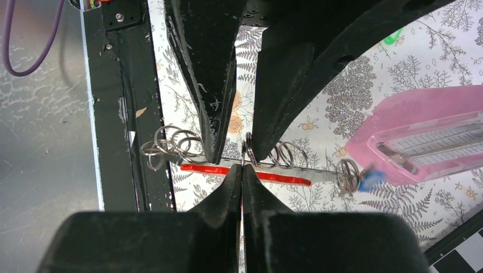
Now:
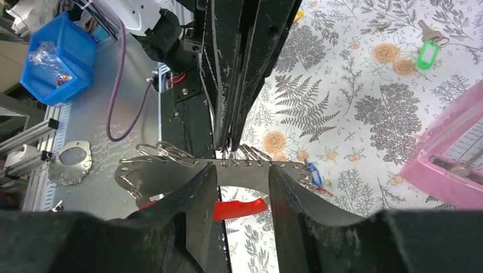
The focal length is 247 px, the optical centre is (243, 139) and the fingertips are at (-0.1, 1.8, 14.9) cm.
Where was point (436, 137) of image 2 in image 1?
[385, 121]
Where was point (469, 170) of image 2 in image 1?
[405, 160]
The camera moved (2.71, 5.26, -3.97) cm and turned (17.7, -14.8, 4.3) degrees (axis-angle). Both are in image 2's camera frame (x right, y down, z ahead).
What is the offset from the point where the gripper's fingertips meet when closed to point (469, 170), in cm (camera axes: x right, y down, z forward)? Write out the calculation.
Match in image 1: (405, 160)
Lens distortion: small
Corrected for the turn = (405, 160) rotated by (-17.7, 14.8, -4.3) degrees = (544, 239)
Shift in x = 544 − 469 = 75 px
Pixels from centre = 544 − 243 = 301 px
Depth = (focal length × move right − pixels from centre × move ahead) / shift = (247 × 2.71 − 301 × (-3.97)) / 75 = (669.37 − (-1194.97)) / 75 = 1864.34 / 75 = 24.9 cm
Right of the camera ≈ 23.1 cm
Down from the camera ≈ 3.2 cm
From the fingertips = (right, down, depth) − fingertips = (23.1, 3.2, 24.9) − (-0.1, 1.8, 14.9) = (23.2, 1.4, 10.0) cm
Between the fingers? no
